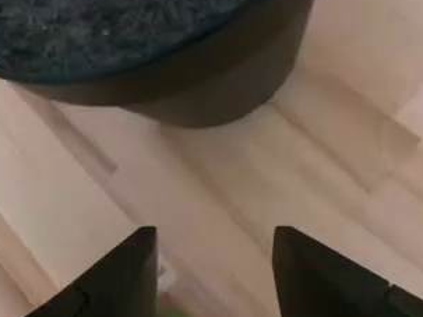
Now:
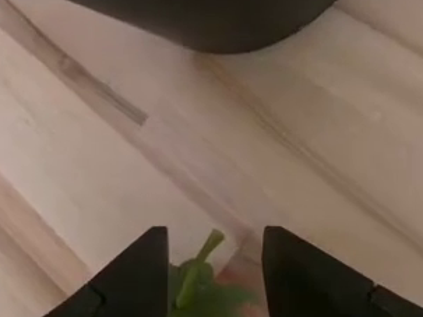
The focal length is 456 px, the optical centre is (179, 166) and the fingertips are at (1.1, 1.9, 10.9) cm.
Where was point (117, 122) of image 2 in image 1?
[91, 167]
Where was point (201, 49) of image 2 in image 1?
[166, 121]
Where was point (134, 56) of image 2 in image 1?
[112, 118]
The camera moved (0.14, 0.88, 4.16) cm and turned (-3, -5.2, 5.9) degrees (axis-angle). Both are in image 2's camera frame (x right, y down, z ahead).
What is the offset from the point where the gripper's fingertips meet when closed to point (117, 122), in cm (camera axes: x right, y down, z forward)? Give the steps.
Match in image 1: (91, 167)
Lens distortion: small
With the camera's turn undone = (91, 167) rotated by (3, 5.2, -5.9) degrees = (133, 150)
Shift in y = 150 - 122 = 28 px
Pixels from centre = 150 - 166 = -16 px
Depth = (focal length * move down - pixels from centre * move ahead) / shift = (456 * 0.88 - (-16) * 4.16) / 28 = (401.28 - (-66.56)) / 28 = 467.84 / 28 = 16.7 cm
Right of the camera = (x - centre x) * depth / focal length = (117 - 179) * 16.7 / 456 = -2.3 cm
Down from the camera = (y - centre y) * depth / focal length = (122 - 166) * 16.7 / 456 = -1.6 cm
Offset = (right, down, depth) - fingertips = (-2.3, -1.6, 16.7) - (1.1, 1.9, 10.9) = (-3.4, -3.5, 5.8) cm
If I closed now, would that point be between the fingertips? no
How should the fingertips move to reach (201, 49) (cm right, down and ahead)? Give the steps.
Match in image 1: (166, 121)
Lens distortion: small
With the camera's turn undone = (166, 121) rotated by (3, 5.2, -5.9) degrees = (202, 96)
Shift in y = 96 - 49 = 47 px
Pixels from centre = 96 - 166 = -70 px
Depth = (focal length * move down - pixels from centre * move ahead) / shift = (456 * 0.88 - (-70) * 4.16) / 47 = (401.28 - (-291.2)) / 47 = 692.48 / 47 = 14.7 cm
Right of the camera = (x - centre x) * depth / focal length = (201 - 179) * 14.7 / 456 = 0.7 cm
Down from the camera = (y - centre y) * depth / focal length = (49 - 166) * 14.7 / 456 = -3.8 cm
Offset = (right, down, depth) - fingertips = (0.7, -3.8, 14.7) - (1.1, 1.9, 10.9) = (-0.4, -5.7, 3.8) cm
If I closed now, would that point be between the fingertips? no
